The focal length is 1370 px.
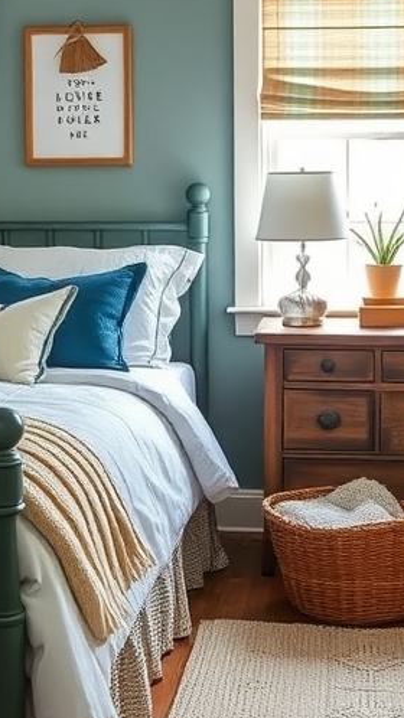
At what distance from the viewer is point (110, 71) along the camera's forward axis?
4845mm

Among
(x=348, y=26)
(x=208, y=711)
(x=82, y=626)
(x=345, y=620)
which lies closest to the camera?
(x=82, y=626)

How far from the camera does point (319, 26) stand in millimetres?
4767

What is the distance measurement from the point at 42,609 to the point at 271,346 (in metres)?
1.97

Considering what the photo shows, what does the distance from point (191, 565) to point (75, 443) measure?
1.38m

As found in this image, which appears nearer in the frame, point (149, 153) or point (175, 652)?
point (175, 652)

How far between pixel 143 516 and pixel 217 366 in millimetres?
1679

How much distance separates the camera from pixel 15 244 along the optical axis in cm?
494

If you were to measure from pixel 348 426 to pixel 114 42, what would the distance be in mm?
1615

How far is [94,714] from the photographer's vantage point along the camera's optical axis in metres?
2.53

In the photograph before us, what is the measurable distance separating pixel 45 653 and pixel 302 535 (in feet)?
4.96

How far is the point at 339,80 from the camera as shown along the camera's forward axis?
4.79m

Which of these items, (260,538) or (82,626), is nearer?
(82,626)

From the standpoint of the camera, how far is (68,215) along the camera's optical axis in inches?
194

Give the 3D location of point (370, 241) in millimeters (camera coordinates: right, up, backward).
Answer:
(603, 422, -4894)

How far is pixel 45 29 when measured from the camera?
190 inches

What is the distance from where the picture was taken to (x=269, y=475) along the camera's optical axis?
4435 mm

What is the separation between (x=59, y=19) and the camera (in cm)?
485

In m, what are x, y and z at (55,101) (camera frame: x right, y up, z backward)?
(-0.53, 0.93, -4.87)

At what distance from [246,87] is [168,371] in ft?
3.63

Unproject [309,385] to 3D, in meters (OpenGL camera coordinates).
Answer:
(0.34, -0.08, -4.39)

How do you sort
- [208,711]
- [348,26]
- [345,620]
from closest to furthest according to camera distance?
[208,711] → [345,620] → [348,26]
